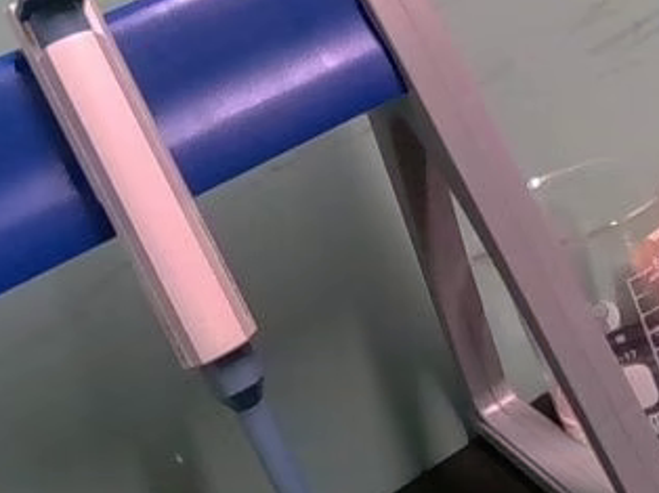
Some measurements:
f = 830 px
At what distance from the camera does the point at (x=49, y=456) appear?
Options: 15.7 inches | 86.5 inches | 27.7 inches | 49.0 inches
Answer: 15.7 inches
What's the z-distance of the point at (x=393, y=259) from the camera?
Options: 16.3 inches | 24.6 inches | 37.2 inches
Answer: 16.3 inches
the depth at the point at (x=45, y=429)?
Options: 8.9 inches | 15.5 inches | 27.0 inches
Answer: 15.5 inches
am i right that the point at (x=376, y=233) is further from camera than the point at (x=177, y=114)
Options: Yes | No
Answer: Yes
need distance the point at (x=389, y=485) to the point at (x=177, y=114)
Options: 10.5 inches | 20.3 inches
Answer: 10.5 inches
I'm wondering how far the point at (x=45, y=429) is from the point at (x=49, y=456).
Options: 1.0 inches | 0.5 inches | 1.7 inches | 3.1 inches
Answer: 0.5 inches
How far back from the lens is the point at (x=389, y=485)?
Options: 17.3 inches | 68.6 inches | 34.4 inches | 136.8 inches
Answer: 17.3 inches
